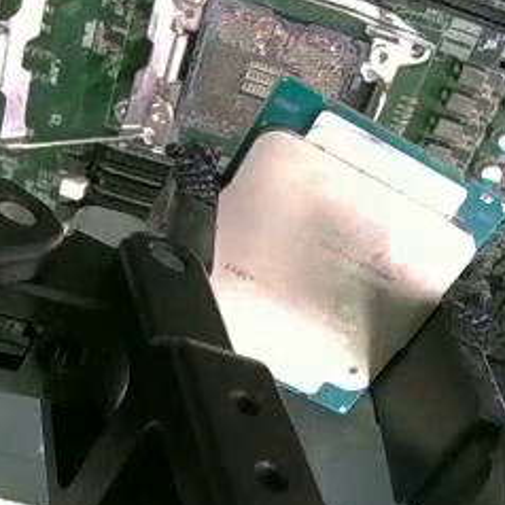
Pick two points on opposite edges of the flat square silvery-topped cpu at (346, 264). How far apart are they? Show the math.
Real size ≈ 4.2 cm
Endpoints: (219, 192), (430, 311)
Size in the image = √((430 − 219)² + (311 − 192)²) = 242 px
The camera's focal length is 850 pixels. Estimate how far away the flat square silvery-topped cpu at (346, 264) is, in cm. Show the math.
Depth = focal length × real size / size in the image = 850 × 4.2 / 242 = 14.8 cm
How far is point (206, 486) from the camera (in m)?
0.075
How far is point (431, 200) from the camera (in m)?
0.144
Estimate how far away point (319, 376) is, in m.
0.154
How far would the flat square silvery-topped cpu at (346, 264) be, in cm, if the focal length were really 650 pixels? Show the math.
Depth = focal length × real size / size in the image = 650 × 4.2 / 242 = 11.3 cm
